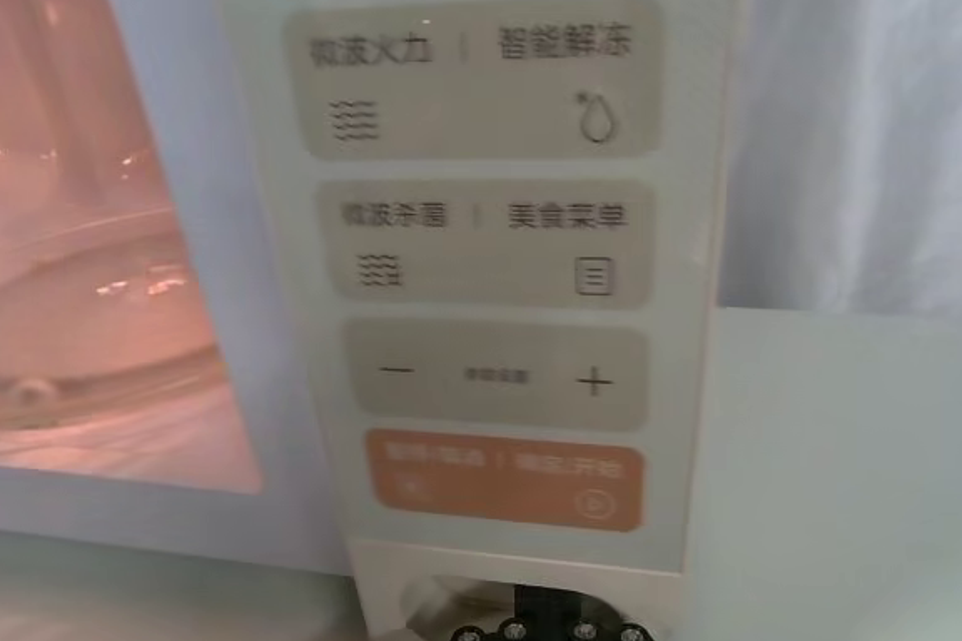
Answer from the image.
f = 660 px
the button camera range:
164 millimeters
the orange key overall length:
58 millimeters
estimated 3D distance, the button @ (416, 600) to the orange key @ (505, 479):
50 millimeters
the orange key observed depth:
137 millimeters
